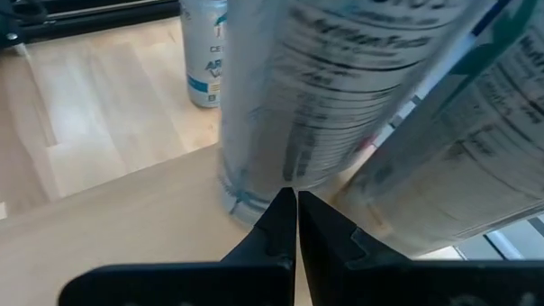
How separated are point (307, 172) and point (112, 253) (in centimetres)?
11.3

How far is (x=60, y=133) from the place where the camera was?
1.088 feet

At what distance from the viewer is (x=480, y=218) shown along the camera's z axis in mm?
100

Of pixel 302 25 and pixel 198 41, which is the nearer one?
pixel 302 25

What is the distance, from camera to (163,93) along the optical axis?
387mm

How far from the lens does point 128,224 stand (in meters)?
0.16

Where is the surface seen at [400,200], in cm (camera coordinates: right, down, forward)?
(5.4, 2.0, 12.2)

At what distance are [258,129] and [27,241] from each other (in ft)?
0.46

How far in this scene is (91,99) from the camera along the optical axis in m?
0.36

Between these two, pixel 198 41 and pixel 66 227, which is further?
pixel 198 41

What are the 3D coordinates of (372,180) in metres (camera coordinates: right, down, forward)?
(0.047, 0.013, 0.137)

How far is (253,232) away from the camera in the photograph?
71mm

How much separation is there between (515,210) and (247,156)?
0.293 ft

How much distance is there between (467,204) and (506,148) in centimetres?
2.7

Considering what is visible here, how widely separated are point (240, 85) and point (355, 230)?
0.05 meters

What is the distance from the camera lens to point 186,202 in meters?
0.17

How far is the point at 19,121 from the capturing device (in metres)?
0.33

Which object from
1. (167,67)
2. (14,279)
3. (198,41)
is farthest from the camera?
(167,67)

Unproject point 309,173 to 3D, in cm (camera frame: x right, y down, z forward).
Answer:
(1.4, 0.8, 11.2)

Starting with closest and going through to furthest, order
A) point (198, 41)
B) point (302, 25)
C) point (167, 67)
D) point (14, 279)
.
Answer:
point (302, 25) → point (14, 279) → point (198, 41) → point (167, 67)

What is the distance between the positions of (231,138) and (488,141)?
0.08m

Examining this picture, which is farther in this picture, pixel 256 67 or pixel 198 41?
pixel 198 41

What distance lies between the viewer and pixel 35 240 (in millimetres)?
148
